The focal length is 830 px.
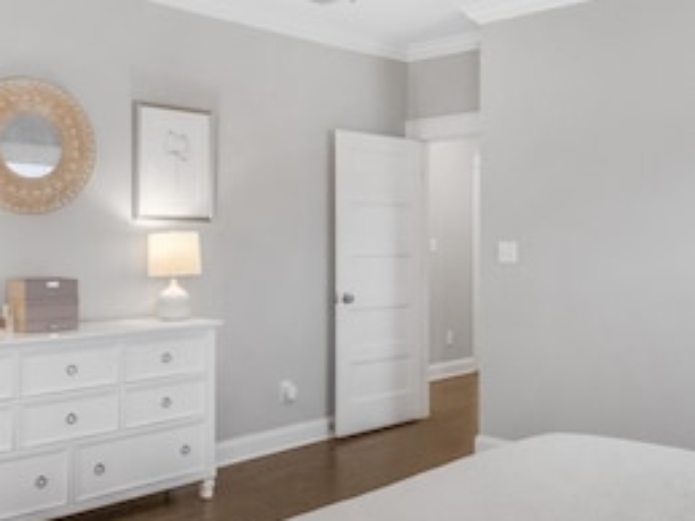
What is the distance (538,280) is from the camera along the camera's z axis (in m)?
4.35

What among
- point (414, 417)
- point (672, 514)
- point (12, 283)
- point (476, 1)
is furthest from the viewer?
point (414, 417)

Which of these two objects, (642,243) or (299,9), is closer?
(642,243)

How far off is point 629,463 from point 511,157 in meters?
2.46

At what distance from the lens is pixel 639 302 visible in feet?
13.0

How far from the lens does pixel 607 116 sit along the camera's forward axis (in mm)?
4056

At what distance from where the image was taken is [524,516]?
6.28 ft

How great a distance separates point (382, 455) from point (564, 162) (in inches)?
77.8

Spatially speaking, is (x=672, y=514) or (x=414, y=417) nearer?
(x=672, y=514)

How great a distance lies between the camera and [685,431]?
3.77 meters

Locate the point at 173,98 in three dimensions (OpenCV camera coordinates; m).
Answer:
(-0.91, -0.86, 4.43)

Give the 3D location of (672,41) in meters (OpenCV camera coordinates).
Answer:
(1.55, -1.04, 3.82)

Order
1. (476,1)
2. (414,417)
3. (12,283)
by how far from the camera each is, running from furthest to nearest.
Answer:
(414,417) > (476,1) > (12,283)

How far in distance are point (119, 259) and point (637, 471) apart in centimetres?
285

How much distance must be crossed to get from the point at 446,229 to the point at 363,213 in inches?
88.9

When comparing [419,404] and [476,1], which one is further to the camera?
[419,404]

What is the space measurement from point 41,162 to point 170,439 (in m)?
1.42

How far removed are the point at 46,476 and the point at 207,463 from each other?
785mm

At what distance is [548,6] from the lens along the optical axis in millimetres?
4258

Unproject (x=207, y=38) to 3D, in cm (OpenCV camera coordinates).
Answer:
(-75, -121, 456)

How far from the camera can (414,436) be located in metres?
5.25

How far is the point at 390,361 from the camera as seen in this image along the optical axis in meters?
5.48

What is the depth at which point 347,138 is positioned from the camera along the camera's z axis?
5148 mm
